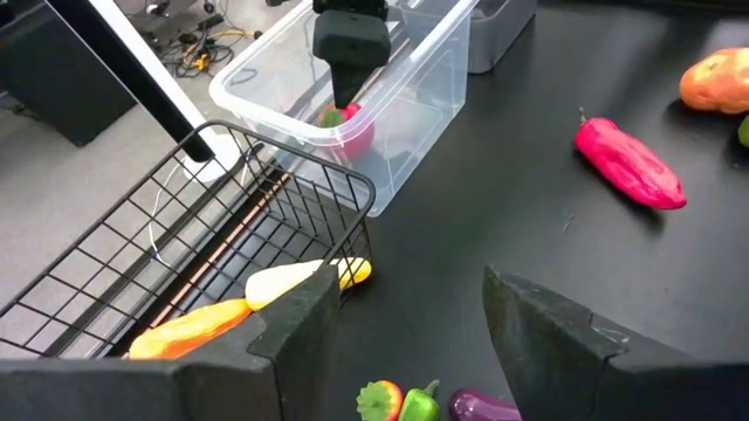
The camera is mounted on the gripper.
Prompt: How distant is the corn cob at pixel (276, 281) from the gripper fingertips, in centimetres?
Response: 27 centimetres away.

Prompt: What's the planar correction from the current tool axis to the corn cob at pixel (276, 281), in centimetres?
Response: Shift 11 centimetres to the left and 13 centimetres down.

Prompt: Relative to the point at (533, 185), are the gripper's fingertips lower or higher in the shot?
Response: The gripper's fingertips are lower in the shot.

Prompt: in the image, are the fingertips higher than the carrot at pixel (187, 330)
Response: Yes.

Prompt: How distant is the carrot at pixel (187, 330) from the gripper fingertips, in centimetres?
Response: 32 centimetres away.

